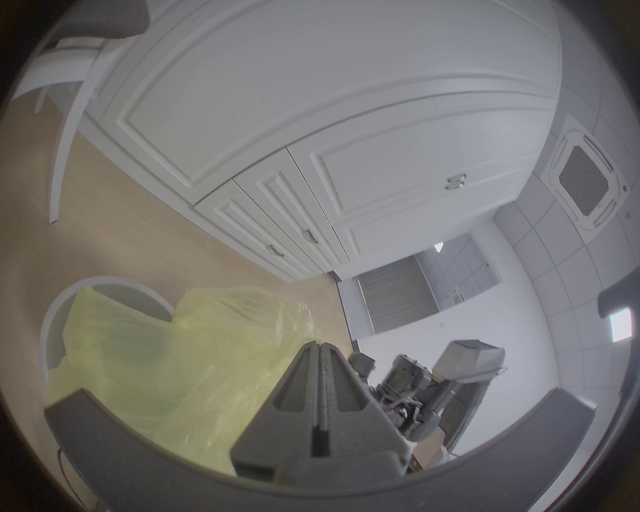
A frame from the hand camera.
Distance of the spot at pixel x=429, y=132 from camera < 10 inches?
nope
Is the spot at pixel x=366, y=187 more distant from the camera than 50 inches?
nope
Estimate how far from the lens the spot at pixel x=172, y=174 is.
approx. 14.7 inches
Which object, the spot at pixel x=358, y=118 or the spot at pixel x=242, y=222, has more distance to the camera?
the spot at pixel x=242, y=222
The spot at pixel x=342, y=131 is how far from the spot at pixel x=172, y=174?
approx. 19.4 inches
